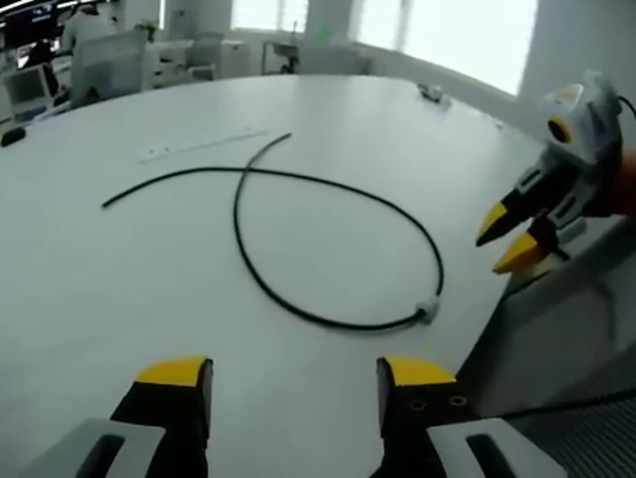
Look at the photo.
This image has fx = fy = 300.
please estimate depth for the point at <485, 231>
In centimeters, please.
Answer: 25.9 cm.
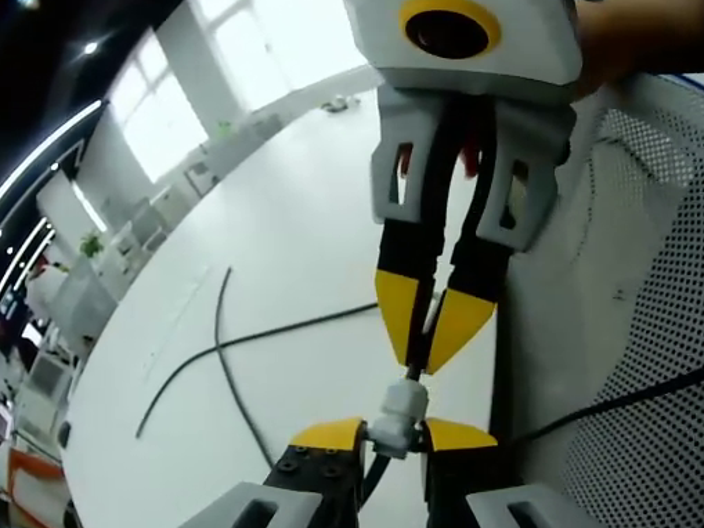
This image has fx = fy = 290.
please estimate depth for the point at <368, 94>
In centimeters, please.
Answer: 149.0 cm.
